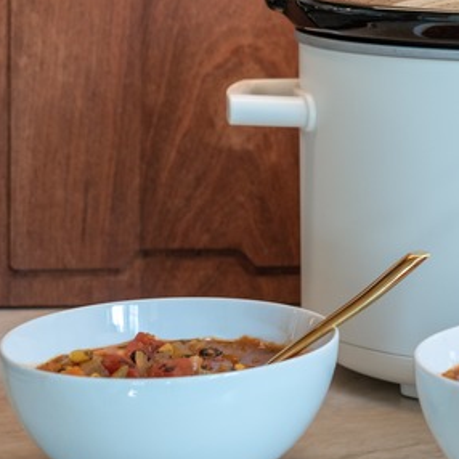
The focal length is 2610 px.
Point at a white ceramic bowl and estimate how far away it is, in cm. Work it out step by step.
Position in the image: (166, 413)
Edge pixels: (12, 403), (323, 397)
Size in the image = √((323 − 12)² + (403 − 397)²) = 311 px
Real size ≈ 14.9 cm
Depth = focal length × real size / size in the image = 2610 × 14.9 / 311 = 125.0 cm
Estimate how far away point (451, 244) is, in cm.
138.9
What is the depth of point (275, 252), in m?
1.674
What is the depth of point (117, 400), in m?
1.219
